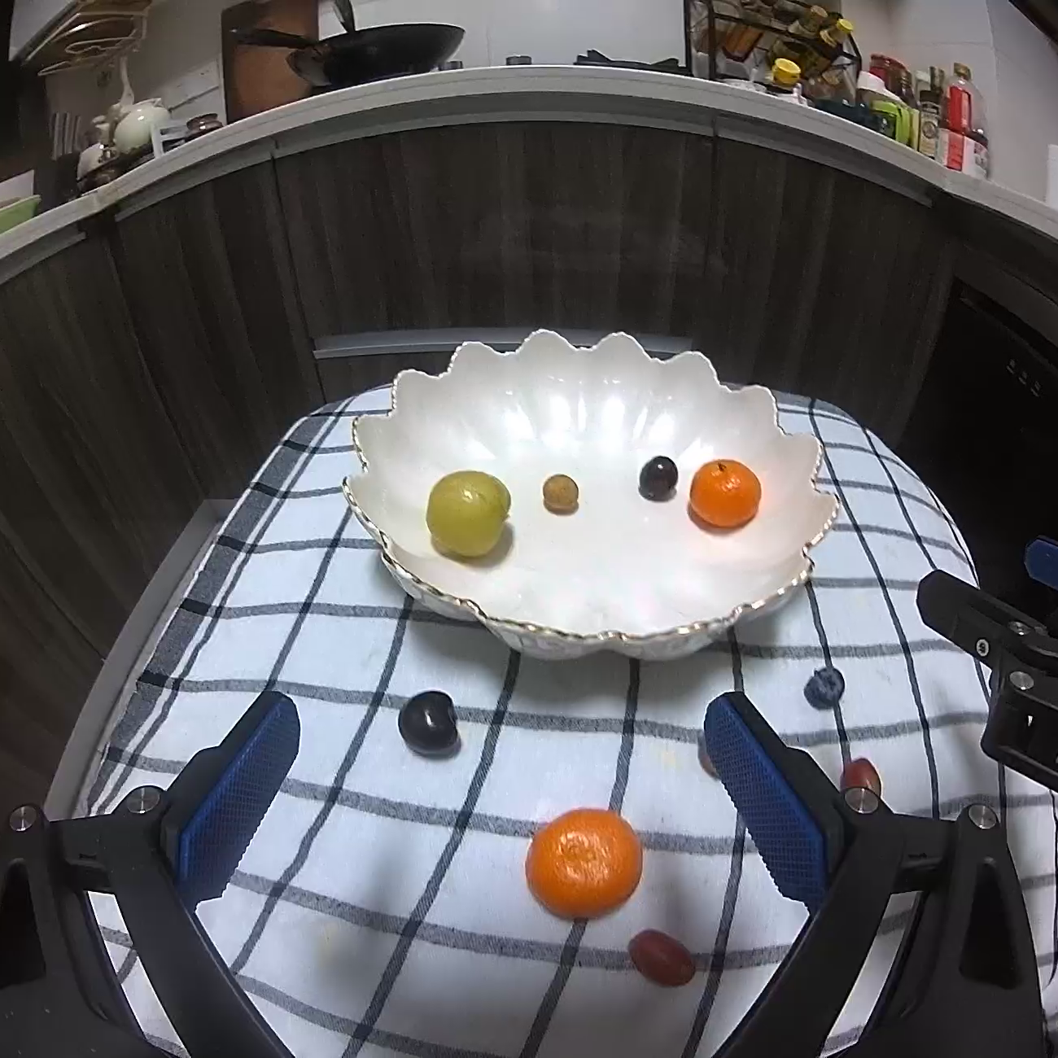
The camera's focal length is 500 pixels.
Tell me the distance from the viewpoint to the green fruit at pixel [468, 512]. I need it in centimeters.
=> Somewhere near 26.2 cm.
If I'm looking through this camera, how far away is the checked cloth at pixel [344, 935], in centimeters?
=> 15.3 cm, roughly.
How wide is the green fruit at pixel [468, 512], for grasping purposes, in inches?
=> roughly 1.7 in
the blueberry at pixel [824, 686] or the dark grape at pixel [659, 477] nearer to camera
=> It's the blueberry.
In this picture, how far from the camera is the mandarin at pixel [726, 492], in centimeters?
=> The depth is 28.0 cm.
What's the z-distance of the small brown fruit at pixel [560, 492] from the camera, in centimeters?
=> Somewhere near 30.6 cm.
